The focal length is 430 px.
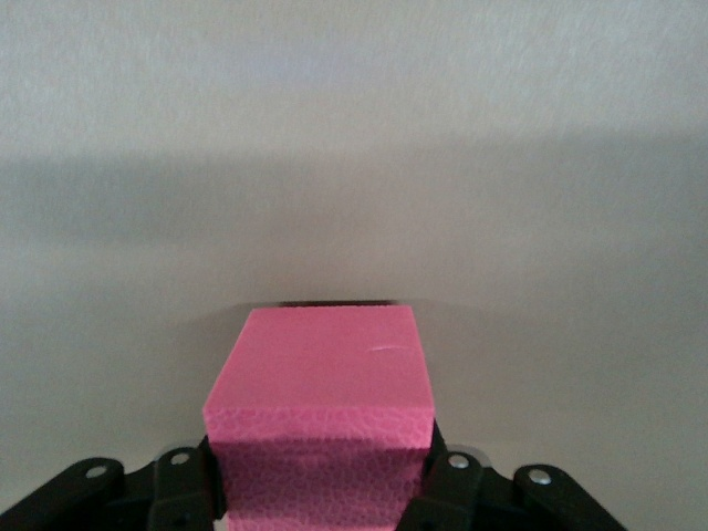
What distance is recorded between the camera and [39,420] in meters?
0.193

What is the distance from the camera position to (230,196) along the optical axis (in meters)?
0.156

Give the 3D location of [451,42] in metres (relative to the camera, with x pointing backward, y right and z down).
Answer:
(-0.139, 0.031, -0.074)

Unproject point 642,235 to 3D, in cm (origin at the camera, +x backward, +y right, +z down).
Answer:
(-16.2, 10.8, -1.3)

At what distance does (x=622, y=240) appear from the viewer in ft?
0.533

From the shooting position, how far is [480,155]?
151mm

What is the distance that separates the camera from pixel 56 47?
0.140 meters

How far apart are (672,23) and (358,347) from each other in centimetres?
14.4

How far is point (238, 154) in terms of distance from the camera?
15.1cm

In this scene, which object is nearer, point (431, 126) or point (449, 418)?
point (431, 126)

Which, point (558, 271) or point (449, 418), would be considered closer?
point (558, 271)

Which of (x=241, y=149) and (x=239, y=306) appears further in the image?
(x=239, y=306)

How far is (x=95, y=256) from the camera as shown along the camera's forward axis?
16.5cm

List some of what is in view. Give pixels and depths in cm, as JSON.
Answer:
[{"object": "block", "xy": [321, 414], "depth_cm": 11.0}]

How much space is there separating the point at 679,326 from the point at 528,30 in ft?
0.436

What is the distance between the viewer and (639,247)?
0.163m

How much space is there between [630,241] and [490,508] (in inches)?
4.56

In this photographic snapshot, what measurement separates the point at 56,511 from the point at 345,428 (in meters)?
0.065
